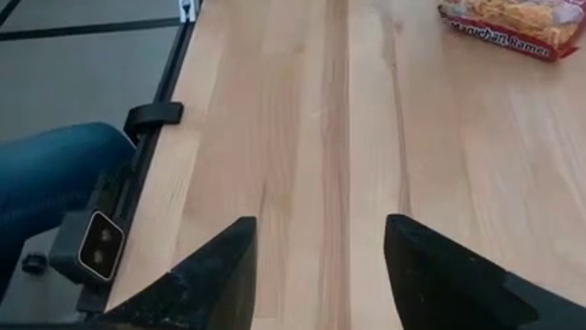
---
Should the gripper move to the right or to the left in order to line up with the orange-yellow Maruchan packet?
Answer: right
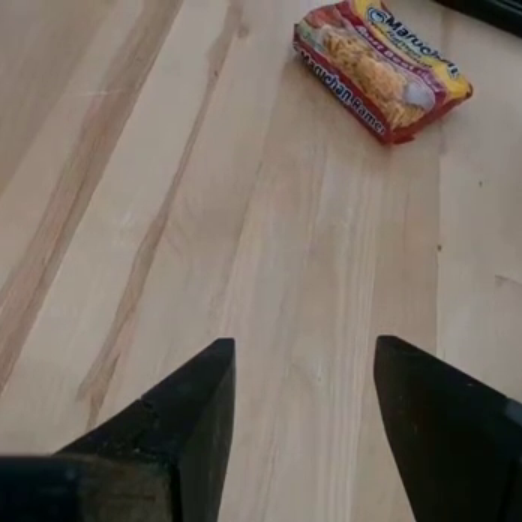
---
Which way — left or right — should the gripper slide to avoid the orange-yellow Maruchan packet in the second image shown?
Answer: left
